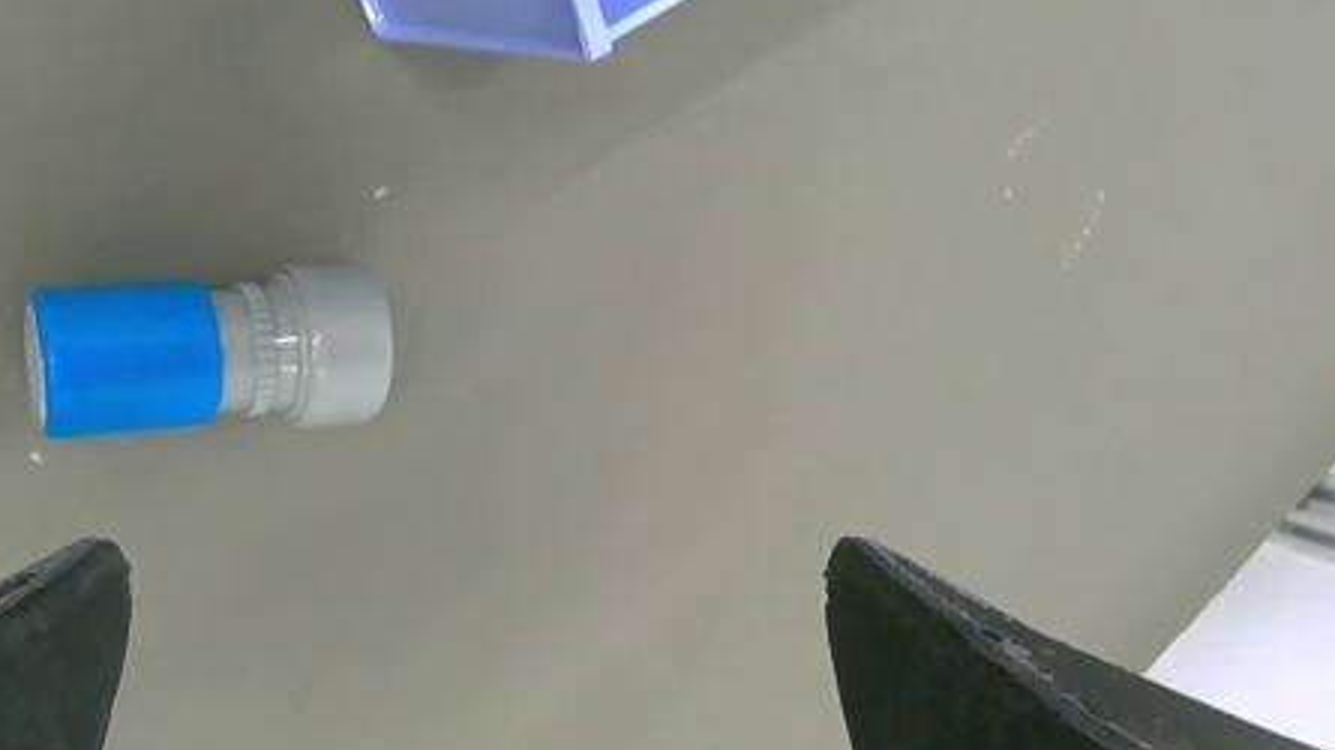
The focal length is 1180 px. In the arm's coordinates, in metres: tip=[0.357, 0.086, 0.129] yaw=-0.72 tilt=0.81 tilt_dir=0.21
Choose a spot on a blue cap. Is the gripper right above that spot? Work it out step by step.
Blue cap: at (127, 358)
Spot straight below the gripper: (228, 420)
Gap right in the image ≈ -0.018 m
Gap up in the image ≈ 0.014 m
Image right, in the arm's axes = (cos(yaw), sin(yaw)) = (cos(-0.72), sin(-0.72)) = (0.752, -0.659)
Image up, in the arm's axes = (-sin(yaw), cos(yaw)) = (0.659, 0.752)
Move = gap right * image right + gap up * image up = -0.018 * (0.752, -0.659) + 0.014 * (0.659, 0.752) = (-0.004, 0.022) m
New position = tip + move = (0.357, 0.086) + (-0.004, 0.022) = (0.353, 0.108) m
Distance to move = sqrt((-0.004)^2 + 0.022^2) = 0.022 m
Lined up (within 0.02 m)? 0.022 >= 0.02, so no
